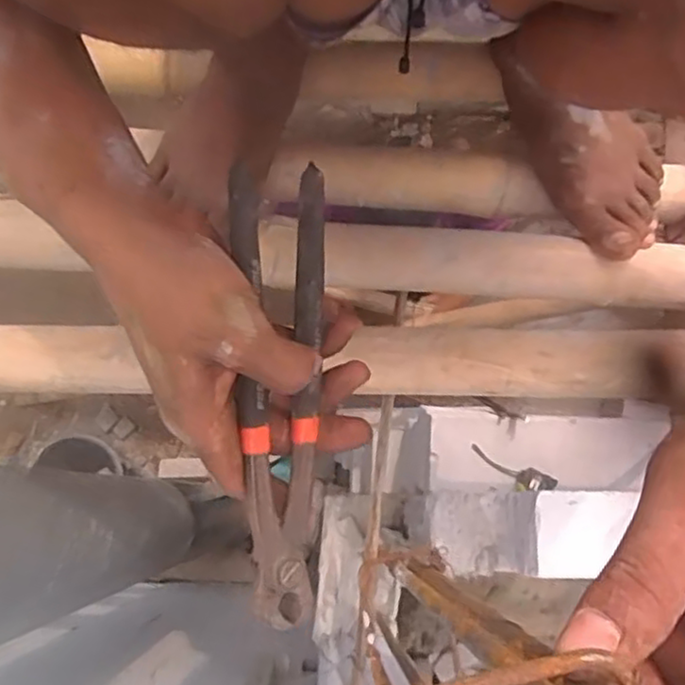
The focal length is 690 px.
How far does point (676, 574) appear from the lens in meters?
0.185

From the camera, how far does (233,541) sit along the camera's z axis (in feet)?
7.683

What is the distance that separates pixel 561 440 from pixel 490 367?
1119 mm

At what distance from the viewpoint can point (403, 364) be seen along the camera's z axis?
552mm

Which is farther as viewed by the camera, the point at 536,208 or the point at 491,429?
the point at 491,429

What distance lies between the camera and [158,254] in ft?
0.915

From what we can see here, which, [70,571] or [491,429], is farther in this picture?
[491,429]

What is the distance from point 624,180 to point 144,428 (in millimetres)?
2403

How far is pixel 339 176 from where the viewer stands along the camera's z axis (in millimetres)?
593

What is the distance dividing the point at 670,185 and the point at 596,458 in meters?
1.092

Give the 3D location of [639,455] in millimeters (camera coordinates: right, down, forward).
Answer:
(689, 262, 1596)

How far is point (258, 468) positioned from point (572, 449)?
54.70 inches

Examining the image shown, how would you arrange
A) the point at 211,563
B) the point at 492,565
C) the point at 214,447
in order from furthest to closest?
the point at 211,563 → the point at 492,565 → the point at 214,447

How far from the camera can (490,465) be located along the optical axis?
1.585 meters

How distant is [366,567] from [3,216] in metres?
0.415

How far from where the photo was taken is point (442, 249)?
565 mm

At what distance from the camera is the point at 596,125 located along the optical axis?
0.555 metres

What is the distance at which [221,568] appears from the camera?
2.247 m

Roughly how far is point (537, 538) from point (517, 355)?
16.8cm

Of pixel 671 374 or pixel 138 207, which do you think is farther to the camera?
pixel 671 374

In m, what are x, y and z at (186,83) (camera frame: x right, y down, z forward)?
(-0.141, -0.234, 0.620)

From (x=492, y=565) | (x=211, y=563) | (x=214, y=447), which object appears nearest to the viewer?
(x=214, y=447)

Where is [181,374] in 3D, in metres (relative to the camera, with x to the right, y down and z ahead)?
(-0.066, 0.013, 0.282)
